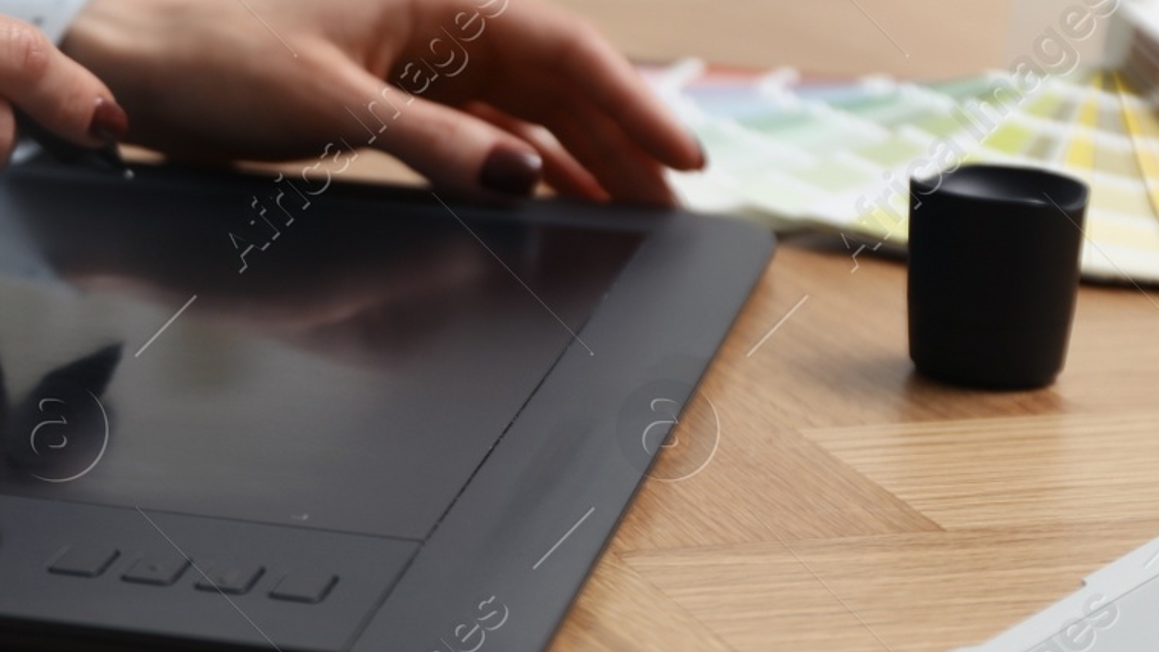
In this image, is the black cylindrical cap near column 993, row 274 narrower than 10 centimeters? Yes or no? Yes
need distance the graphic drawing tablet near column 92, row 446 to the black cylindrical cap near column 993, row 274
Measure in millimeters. 237 millimeters
